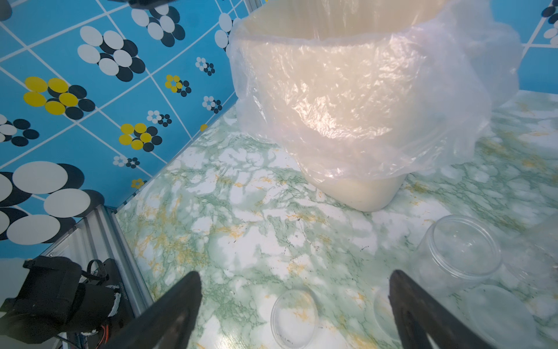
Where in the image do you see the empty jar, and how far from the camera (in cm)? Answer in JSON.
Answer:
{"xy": [461, 251], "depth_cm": 18.2}

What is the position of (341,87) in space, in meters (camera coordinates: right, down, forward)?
(0.037, -0.055, 0.137)

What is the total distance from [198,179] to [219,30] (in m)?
0.461

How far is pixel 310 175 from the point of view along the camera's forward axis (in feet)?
0.619

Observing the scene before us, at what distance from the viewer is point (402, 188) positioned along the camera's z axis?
34.1 cm

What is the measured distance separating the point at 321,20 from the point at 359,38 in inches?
8.29

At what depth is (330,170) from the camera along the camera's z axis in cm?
16.9

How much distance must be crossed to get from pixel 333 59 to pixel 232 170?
1.281 feet

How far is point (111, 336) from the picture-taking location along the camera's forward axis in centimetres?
31.7

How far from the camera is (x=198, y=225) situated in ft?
1.347

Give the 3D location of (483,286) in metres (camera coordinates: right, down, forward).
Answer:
(0.242, 0.136, 0.244)

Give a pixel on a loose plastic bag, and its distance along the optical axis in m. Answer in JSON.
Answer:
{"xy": [452, 105], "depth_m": 0.125}

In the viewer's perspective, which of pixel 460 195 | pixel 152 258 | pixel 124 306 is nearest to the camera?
pixel 460 195

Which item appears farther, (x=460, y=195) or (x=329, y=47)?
(x=460, y=195)

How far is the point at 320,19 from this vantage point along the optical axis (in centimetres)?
28.9

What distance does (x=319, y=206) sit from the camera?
0.364m

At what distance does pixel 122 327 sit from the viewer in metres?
0.325

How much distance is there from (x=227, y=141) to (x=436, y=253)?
50.1 centimetres

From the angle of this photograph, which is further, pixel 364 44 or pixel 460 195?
pixel 460 195
